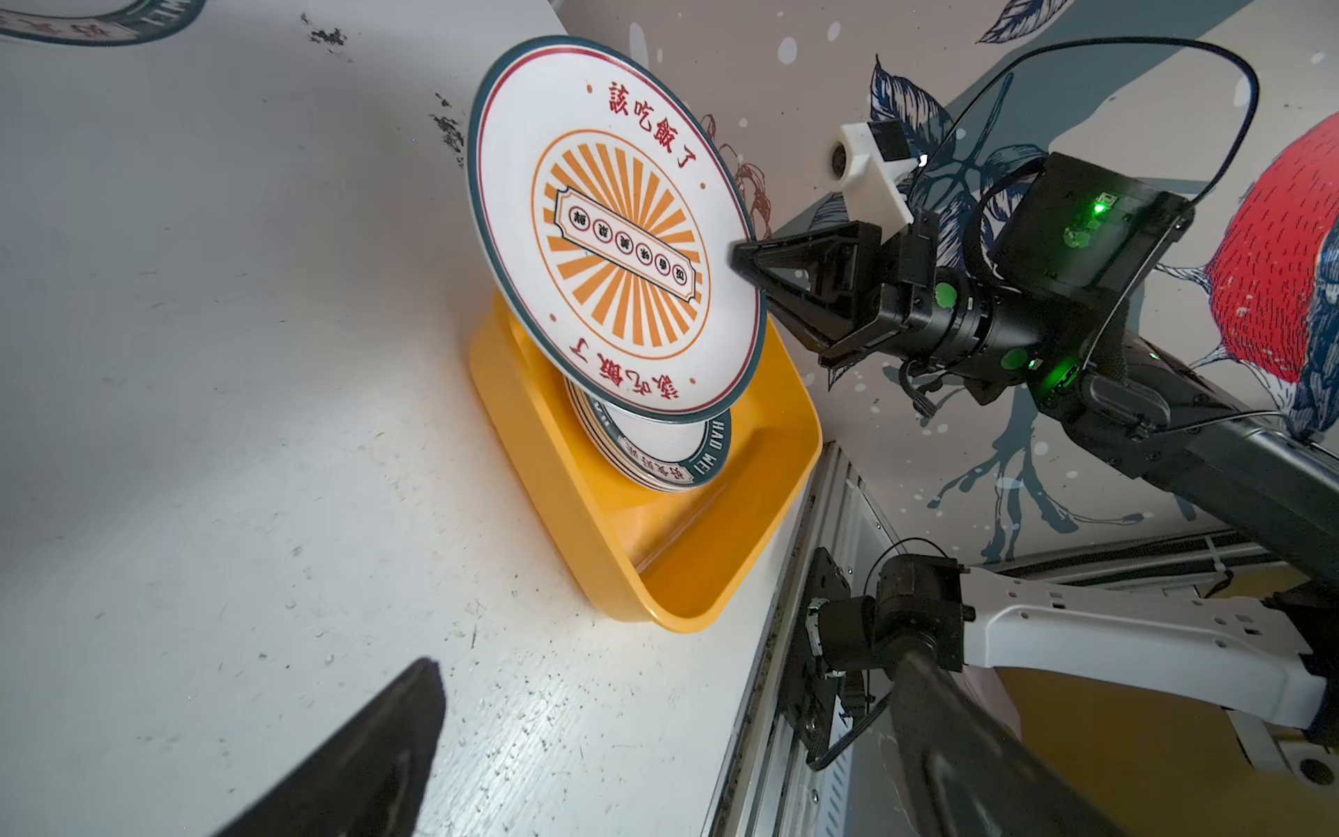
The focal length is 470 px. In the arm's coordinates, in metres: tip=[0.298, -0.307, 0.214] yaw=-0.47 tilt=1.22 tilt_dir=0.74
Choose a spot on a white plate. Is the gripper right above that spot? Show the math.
White plate: at (611, 216)
Where the gripper would land: (353, 726)
Error right in the image ≈ 0.005 m
Error up in the image ≈ 0.191 m
Image right, in the arm's axes = (cos(yaw), sin(yaw)) = (cos(-0.47), sin(-0.47)) = (0.892, -0.453)
Image up, in the arm's axes = (-sin(yaw), cos(yaw)) = (0.453, 0.892)
Move = error right * image right + error up * image up = 0.005 * (0.892, -0.453) + 0.191 * (0.453, 0.892) = (0.091, 0.168) m
Target = tip + move = (0.298, -0.307) + (0.091, 0.168) = (0.389, -0.139) m
Length of the move = sqrt(0.091^2 + 0.168^2) = 0.191 m
Lined up (within 0.02 m)? 0.191 >= 0.02, so no
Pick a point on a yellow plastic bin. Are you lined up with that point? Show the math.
Yellow plastic bin: at (657, 553)
Where the gripper would land: (353, 726)
Error right in the image ≈ 0.184 m
Error up in the image ≈ 0.115 m
Image right, in the arm's axes = (cos(yaw), sin(yaw)) = (cos(-0.47), sin(-0.47)) = (0.892, -0.453)
Image up, in the arm's axes = (-sin(yaw), cos(yaw)) = (0.453, 0.892)
Move = error right * image right + error up * image up = 0.184 * (0.892, -0.453) + 0.115 * (0.453, 0.892) = (0.216, 0.019) m
Target = tip + move = (0.298, -0.307) + (0.216, 0.019) = (0.514, -0.288) m
Length of the move = sqrt(0.216^2 + 0.019^2) = 0.217 m
Lined up (within 0.02 m)? 0.217 >= 0.02, so no
